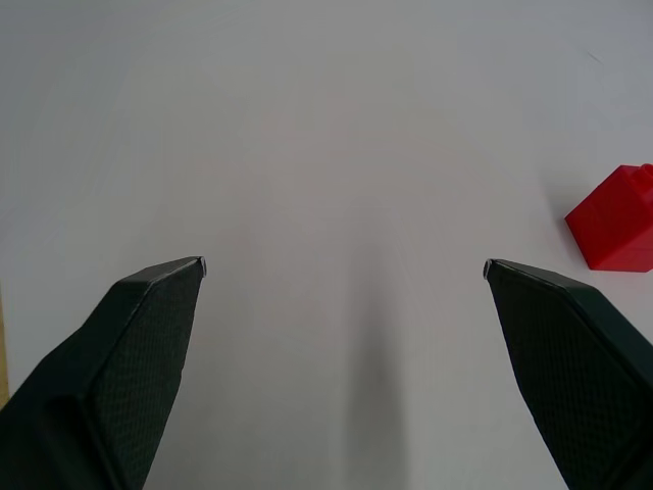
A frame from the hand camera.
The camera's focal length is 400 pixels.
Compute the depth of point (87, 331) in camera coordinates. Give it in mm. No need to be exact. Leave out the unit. 61
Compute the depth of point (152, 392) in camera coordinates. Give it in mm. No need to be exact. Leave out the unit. 70
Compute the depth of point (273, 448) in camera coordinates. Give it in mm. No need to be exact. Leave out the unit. 112
